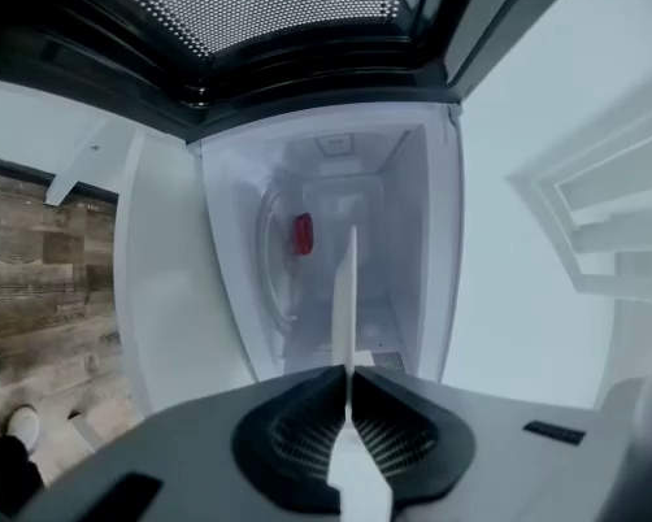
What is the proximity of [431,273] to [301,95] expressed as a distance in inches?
7.11

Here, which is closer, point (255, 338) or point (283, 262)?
point (255, 338)

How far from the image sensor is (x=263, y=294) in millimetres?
216

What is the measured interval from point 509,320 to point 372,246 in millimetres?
463

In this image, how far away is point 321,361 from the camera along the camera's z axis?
0.252 metres

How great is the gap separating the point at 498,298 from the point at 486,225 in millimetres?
200

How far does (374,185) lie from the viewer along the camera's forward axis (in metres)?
0.372

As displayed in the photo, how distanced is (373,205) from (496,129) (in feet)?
1.156

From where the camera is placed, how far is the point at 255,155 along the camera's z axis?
0.201m

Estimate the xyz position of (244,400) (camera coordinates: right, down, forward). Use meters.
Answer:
(-0.032, 0.052, 0.062)

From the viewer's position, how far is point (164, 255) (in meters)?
0.146

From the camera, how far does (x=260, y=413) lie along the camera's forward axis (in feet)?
0.182

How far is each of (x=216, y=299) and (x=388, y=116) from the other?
0.246m

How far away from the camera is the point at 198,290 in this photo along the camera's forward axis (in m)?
0.182

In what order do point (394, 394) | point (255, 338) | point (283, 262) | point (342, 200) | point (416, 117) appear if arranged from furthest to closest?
point (342, 200) > point (283, 262) > point (255, 338) > point (416, 117) > point (394, 394)

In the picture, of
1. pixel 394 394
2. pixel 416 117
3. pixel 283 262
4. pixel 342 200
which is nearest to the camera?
pixel 394 394

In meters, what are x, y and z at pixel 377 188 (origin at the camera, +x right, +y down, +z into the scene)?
(0.101, -0.146, 0.374)

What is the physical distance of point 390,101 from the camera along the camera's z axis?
0.126 m

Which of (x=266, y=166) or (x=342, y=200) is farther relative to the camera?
(x=342, y=200)

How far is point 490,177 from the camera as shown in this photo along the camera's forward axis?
1.120 ft

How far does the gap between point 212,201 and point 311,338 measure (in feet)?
0.784

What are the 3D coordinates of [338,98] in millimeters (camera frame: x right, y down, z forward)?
(7, -122, 125)

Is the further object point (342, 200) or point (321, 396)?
point (342, 200)
